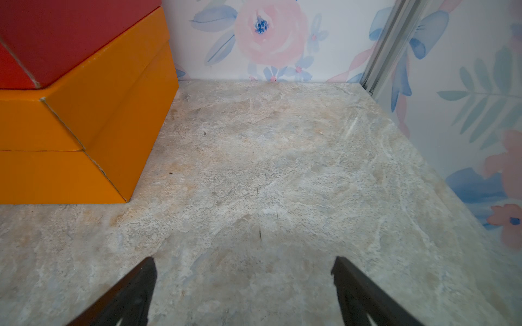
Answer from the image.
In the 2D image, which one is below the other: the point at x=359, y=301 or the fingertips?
The point at x=359, y=301 appears below the fingertips in the 2D image.
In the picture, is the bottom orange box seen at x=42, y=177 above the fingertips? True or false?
True.
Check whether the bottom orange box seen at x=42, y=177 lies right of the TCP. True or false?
false
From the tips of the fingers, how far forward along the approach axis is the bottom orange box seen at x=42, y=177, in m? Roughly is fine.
That'd be 0.07 m.
